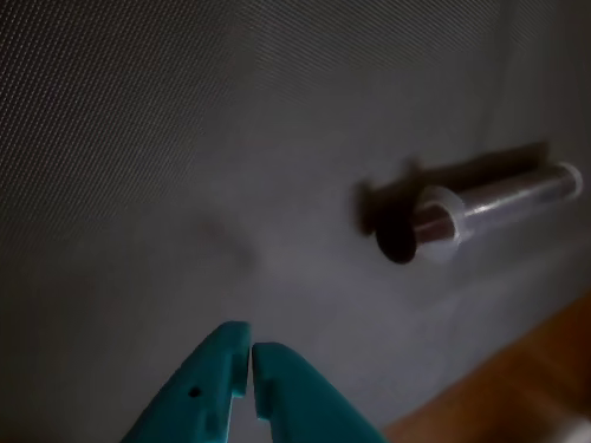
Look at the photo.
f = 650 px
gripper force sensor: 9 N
- What's the distance to the syringe @ (486,209) from the camera position in cm?
- The distance between the lens and the syringe @ (486,209) is 21.7 centimetres.
- Could you figure out which of the spot at pixel (21,187) and the spot at pixel (414,305) is farther away?
- Of the spot at pixel (21,187) and the spot at pixel (414,305), the more remote from the camera is the spot at pixel (414,305).
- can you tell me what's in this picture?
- a dim view of a clear syringe with a dark reddish plunger lying on a grey surface, with teal gripper fingers at the bottom and something orange-brown in the lower right corner.
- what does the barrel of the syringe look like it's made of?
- clear plastic
- Is the spot at pixel (395,358) further away from the camera than the spot at pixel (566,69)?
- yes
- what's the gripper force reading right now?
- the gripper force sensor reads 9 N.
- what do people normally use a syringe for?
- drawing up and injecting liquids
- So how far is the syringe @ (486,209) from the spot at pixel (21,187) in cm?
- The Euclidean distance from the syringe @ (486,209) to the spot at pixel (21,187) measures 15.0 centimetres.
